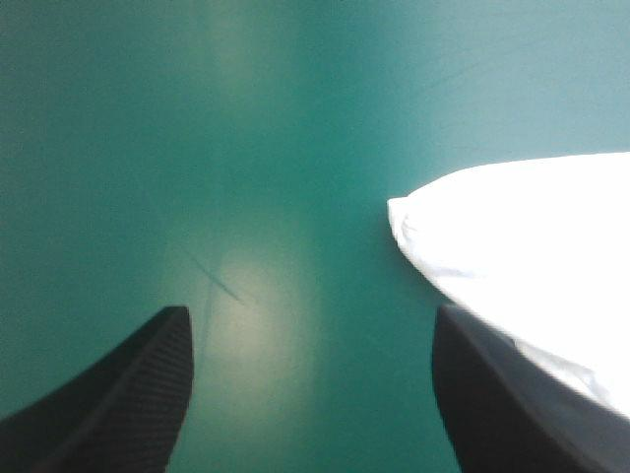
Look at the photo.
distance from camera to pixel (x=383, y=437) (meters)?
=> 0.282 meters
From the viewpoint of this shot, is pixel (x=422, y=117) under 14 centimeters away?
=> No
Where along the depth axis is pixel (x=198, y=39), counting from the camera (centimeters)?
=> 34.4 centimeters
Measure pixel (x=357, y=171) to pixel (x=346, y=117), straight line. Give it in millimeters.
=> 36 millimeters
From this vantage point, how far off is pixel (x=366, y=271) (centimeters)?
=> 29.4 centimeters
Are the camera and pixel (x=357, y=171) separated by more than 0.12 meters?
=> Yes
